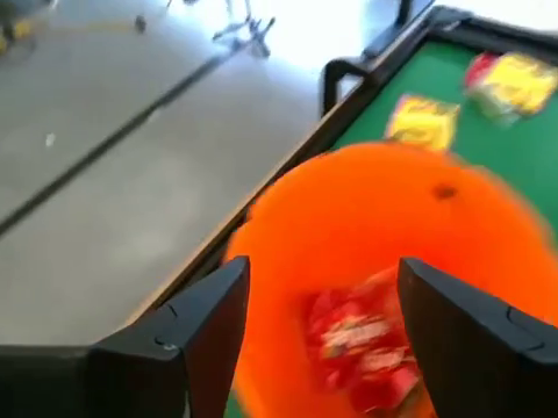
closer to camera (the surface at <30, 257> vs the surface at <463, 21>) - The surface at <463, 21>.
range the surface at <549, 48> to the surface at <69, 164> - 1.73 m.
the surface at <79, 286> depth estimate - 1.30 m.
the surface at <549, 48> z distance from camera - 0.51 m.
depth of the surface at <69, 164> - 1.65 m.
